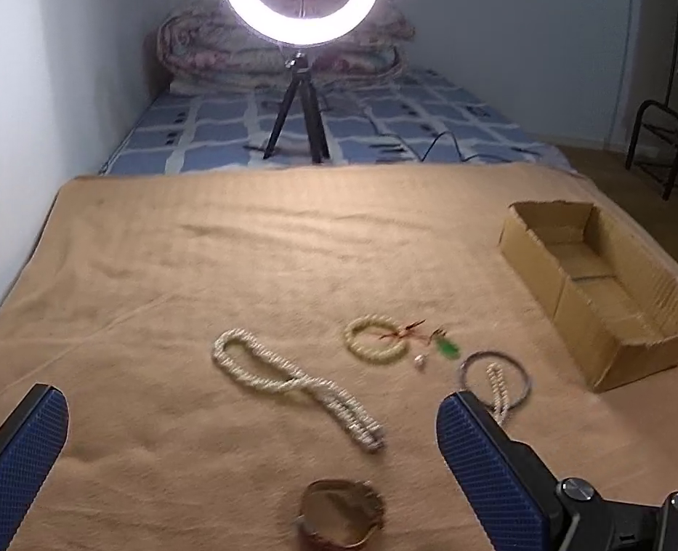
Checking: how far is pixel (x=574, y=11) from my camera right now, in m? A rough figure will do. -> Looks like 1.65 m.
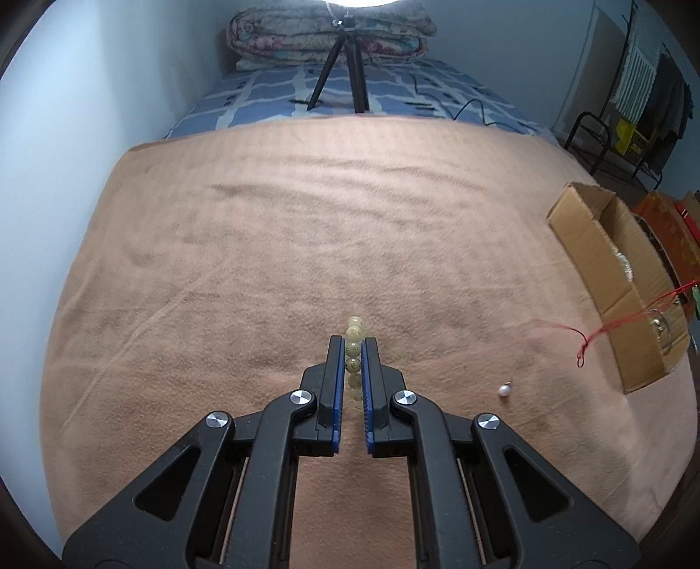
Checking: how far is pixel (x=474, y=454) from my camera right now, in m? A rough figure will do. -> Looks like 0.06 m.
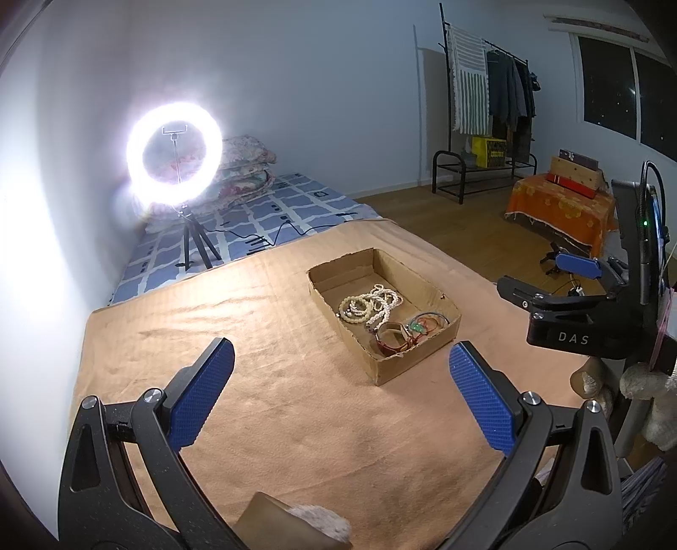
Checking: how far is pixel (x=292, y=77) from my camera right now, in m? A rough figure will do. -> Looks like 1.39 m.
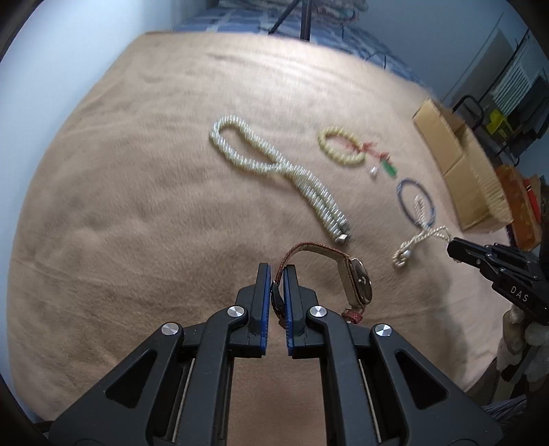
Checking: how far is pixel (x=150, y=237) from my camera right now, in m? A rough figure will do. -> Looks like 0.15 m.
